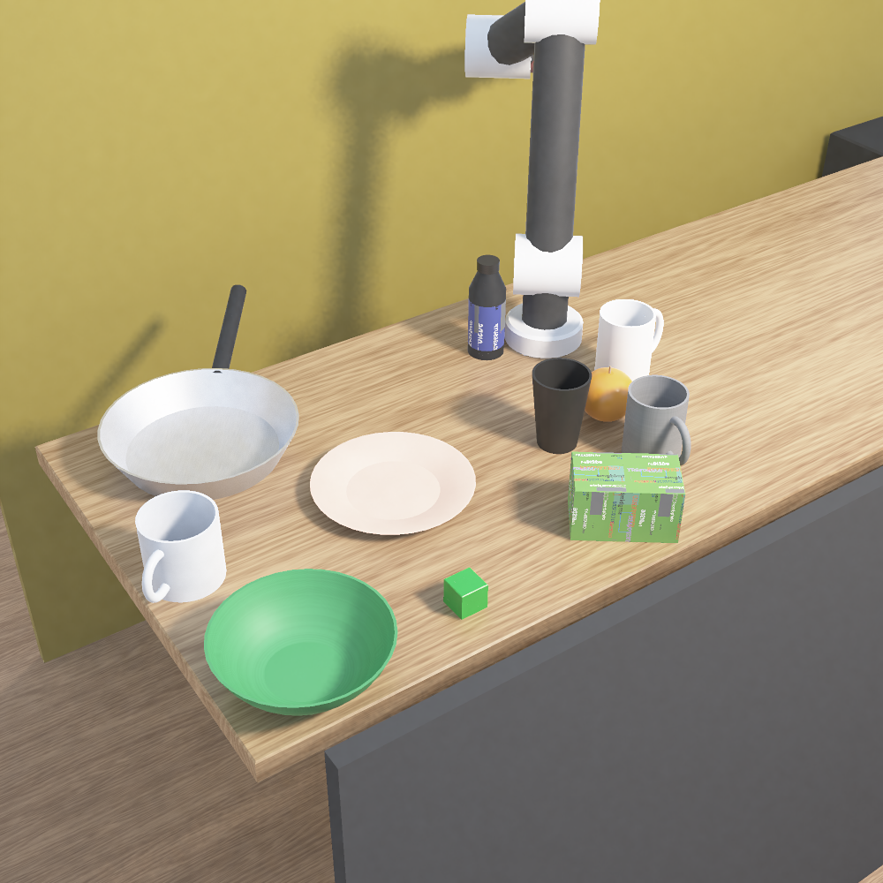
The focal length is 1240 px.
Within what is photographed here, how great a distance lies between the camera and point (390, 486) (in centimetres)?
146.8

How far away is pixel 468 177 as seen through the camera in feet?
6.78

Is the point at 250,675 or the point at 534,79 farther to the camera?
the point at 534,79

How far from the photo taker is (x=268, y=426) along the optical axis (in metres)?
1.57

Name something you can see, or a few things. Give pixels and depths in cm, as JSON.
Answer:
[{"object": "cube", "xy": [465, 592], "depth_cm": 128.1}, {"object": "mug", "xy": [184, 559], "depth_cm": 128.2}]

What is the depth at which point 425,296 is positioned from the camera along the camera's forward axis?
2146 millimetres

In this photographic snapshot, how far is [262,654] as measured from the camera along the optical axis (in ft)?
4.09

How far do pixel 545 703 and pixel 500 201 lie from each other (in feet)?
4.19

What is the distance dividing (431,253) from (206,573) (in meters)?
0.95

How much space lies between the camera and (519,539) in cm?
139.8

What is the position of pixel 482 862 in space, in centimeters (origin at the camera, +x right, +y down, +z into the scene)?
(3.6, 37.1, 109.7)

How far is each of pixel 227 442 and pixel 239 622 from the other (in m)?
0.35

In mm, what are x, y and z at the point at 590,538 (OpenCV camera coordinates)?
(167, 108, 1394)

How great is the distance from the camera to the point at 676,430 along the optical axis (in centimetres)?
147.4

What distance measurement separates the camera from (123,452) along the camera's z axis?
1.51 meters

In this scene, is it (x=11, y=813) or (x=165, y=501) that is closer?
(x=165, y=501)

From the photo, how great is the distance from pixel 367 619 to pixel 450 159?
1.01 metres

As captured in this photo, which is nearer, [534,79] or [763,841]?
[763,841]
